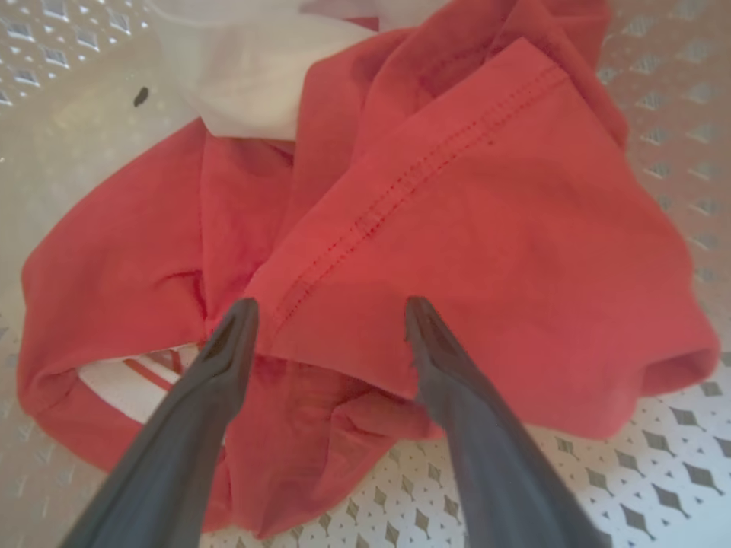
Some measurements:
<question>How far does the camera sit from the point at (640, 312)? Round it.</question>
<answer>about 4 inches</answer>
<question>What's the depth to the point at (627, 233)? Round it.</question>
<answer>about 4 inches</answer>
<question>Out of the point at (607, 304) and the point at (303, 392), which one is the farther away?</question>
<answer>the point at (303, 392)</answer>
